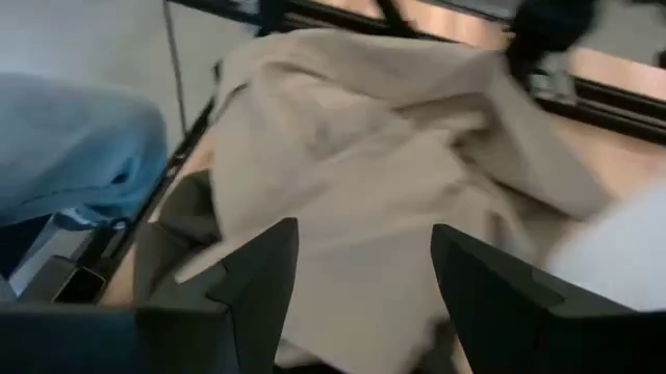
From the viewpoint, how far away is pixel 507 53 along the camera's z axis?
45.4 cm

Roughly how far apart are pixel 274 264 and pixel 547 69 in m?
0.536

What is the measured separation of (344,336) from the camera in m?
0.227

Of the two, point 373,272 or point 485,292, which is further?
point 373,272

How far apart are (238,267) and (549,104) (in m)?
0.536

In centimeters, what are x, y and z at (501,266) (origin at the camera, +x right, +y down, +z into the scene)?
(3.7, 1.7, 7.4)

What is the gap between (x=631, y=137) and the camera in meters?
0.475

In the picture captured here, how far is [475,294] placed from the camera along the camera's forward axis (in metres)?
0.080

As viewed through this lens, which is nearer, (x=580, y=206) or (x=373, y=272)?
(x=373, y=272)

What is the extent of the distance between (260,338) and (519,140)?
35.8cm

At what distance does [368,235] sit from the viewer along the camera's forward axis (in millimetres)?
252

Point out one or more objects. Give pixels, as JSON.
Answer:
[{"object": "beige cloth", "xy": [364, 178]}]

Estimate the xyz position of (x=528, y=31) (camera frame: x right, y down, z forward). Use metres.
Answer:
(0.244, -0.197, 0.418)

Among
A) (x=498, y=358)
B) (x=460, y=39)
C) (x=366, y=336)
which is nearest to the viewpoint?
(x=498, y=358)

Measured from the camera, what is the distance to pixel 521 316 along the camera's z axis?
2.49 inches

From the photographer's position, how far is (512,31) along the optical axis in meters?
0.438

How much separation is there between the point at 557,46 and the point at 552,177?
18.2 cm

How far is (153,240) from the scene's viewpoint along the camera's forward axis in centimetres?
28.0
